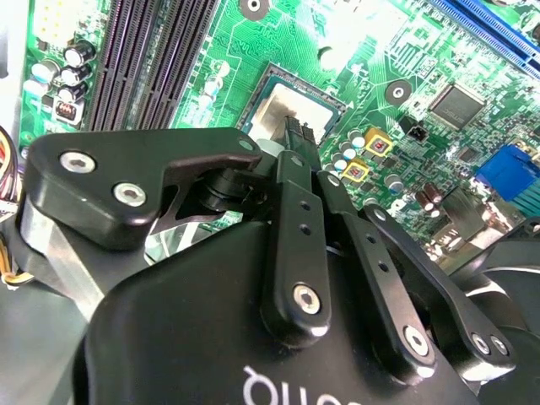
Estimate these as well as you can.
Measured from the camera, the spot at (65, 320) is 23.6 centimetres away.
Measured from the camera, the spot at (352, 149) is 16.6 centimetres away.
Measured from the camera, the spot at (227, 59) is 14.7 centimetres away.
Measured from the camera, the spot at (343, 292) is 8.5 centimetres away.
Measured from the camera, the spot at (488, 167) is 17.5 centimetres away.
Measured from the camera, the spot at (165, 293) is 6.1 centimetres away.
